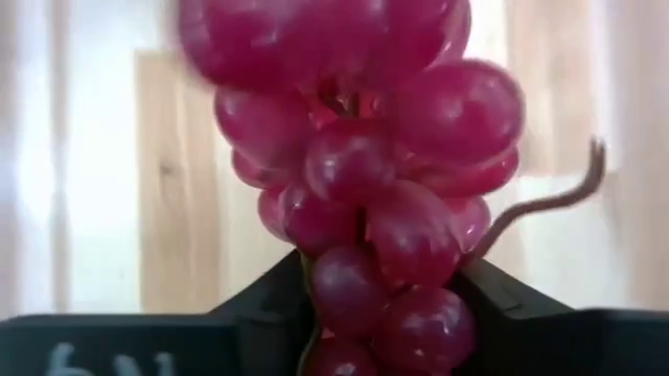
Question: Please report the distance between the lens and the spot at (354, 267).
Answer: Roughly 0.071 metres.

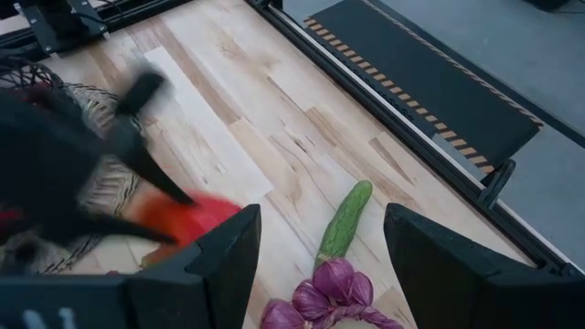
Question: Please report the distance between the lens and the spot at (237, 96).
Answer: Roughly 0.568 metres.

